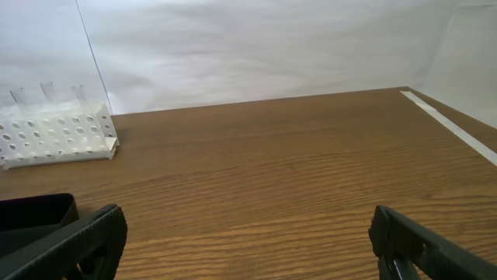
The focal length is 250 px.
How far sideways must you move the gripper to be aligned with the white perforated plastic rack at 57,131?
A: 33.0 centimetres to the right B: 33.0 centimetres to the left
B: 33.0 centimetres to the left
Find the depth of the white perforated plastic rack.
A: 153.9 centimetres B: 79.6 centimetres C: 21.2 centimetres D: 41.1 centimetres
D: 41.1 centimetres
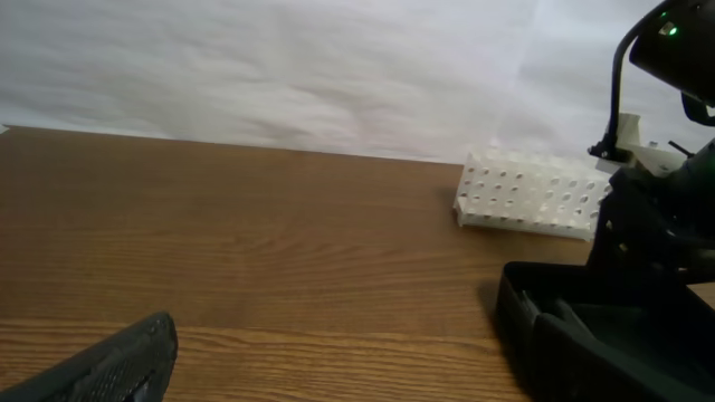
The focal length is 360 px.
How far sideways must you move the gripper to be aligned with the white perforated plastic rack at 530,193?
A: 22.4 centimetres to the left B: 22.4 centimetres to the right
B: 22.4 centimetres to the right
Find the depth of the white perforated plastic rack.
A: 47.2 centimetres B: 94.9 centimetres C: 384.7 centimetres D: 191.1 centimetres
A: 47.2 centimetres
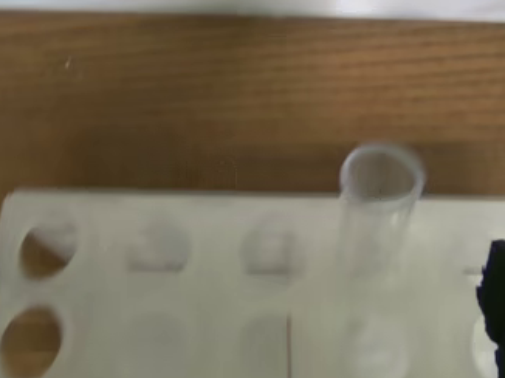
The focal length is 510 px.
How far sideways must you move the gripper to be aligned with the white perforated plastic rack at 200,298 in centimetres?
1.2 centimetres to the left
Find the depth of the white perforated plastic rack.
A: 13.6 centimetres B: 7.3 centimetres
A: 13.6 centimetres
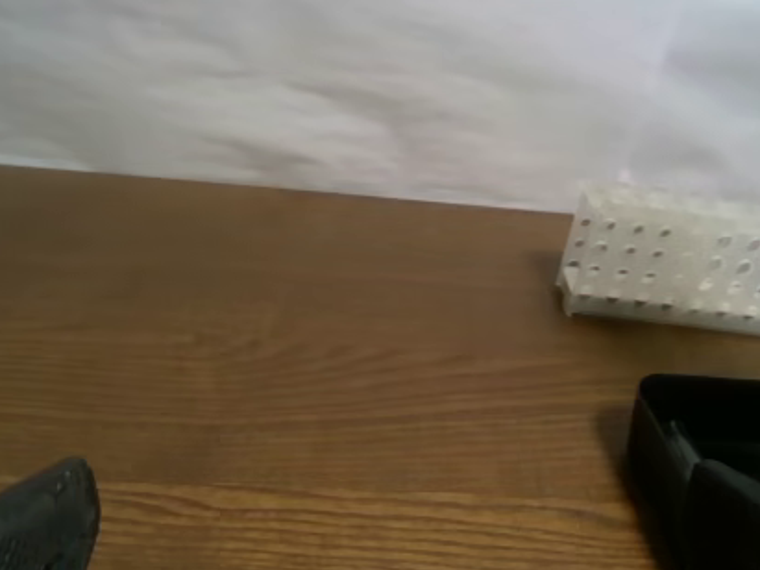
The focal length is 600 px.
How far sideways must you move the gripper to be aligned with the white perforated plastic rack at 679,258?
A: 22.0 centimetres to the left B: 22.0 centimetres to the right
B: 22.0 centimetres to the right
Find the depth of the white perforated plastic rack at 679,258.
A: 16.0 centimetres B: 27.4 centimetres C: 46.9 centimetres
C: 46.9 centimetres
